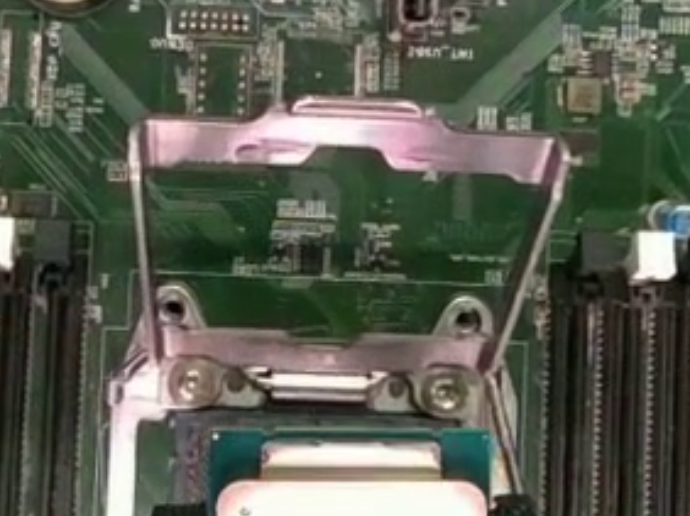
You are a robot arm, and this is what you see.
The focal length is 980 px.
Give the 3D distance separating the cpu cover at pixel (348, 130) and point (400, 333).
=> roughly 6.6 cm
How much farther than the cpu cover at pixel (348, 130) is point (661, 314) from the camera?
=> roughly 5.6 cm
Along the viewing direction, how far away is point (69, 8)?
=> roughly 17.6 cm
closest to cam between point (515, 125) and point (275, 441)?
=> point (275, 441)
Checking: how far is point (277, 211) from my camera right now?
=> roughly 18.4 cm
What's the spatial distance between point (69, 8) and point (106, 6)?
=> roughly 0.7 cm
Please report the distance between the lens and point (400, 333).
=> roughly 18.7 cm
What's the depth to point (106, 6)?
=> roughly 17.9 cm
